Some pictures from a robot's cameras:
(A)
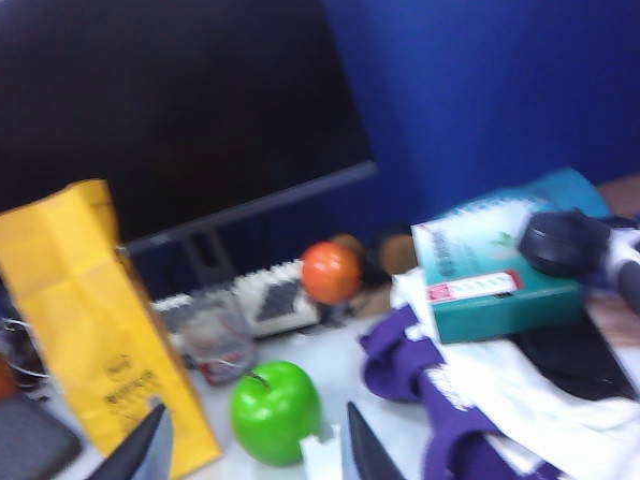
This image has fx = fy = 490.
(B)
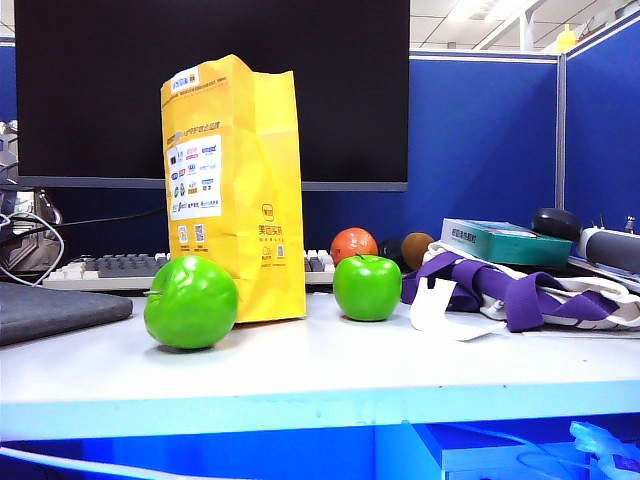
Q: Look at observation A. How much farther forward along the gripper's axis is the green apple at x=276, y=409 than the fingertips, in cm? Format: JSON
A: {"result_cm": 19.8}
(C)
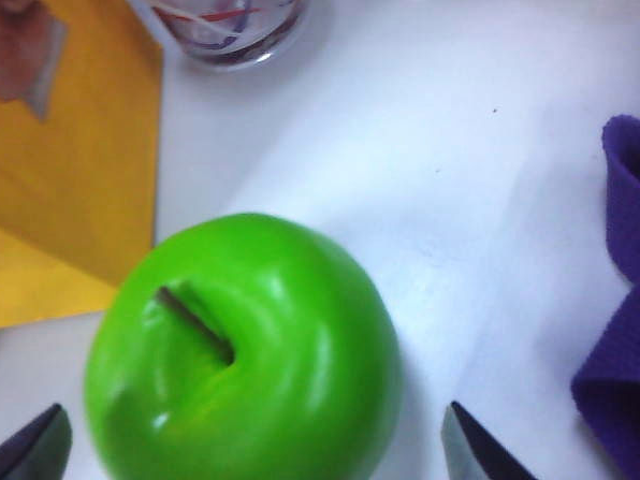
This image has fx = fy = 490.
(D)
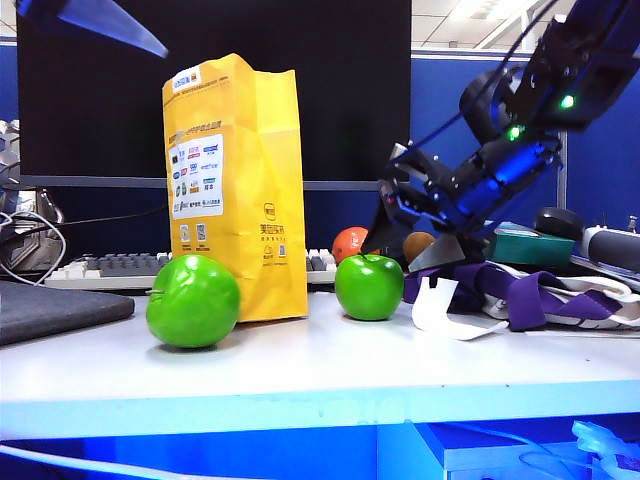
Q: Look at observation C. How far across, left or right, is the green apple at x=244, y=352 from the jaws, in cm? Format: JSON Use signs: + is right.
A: {"right_cm": -0.4}
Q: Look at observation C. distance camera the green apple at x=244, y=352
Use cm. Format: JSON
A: {"result_cm": 10.8}
